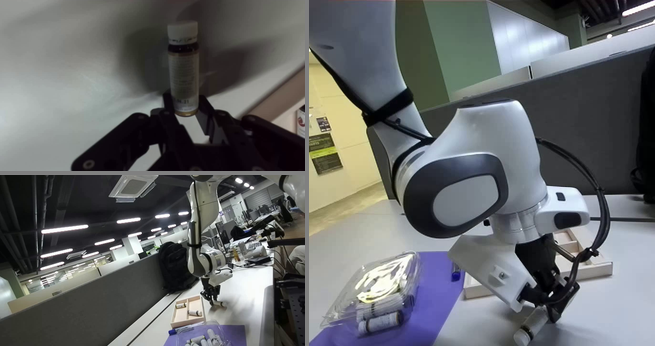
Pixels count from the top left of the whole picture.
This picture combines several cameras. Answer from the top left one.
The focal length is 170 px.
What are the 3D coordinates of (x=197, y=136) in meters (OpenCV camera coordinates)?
(0.050, 0.057, 0.196)

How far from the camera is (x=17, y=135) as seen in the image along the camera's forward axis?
177 mm

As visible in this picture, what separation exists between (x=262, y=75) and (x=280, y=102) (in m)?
0.029

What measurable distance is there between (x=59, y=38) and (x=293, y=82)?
0.683 feet

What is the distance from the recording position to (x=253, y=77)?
0.543 ft

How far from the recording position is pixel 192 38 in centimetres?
12.7

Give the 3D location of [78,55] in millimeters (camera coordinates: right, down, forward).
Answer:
(-62, -25, 144)

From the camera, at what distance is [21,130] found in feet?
0.574

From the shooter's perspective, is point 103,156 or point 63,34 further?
point 63,34

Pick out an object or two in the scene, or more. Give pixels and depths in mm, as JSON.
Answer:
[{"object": "bottle", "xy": [183, 76], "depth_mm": 135}]

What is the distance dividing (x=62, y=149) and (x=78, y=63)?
4.18 inches

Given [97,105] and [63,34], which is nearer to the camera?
[63,34]

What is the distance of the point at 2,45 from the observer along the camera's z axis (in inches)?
5.33

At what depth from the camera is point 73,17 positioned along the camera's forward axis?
5.13 inches

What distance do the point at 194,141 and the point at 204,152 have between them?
0.114 meters

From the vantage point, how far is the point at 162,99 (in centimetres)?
15.7

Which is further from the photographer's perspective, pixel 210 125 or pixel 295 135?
pixel 210 125

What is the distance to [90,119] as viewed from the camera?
175 millimetres
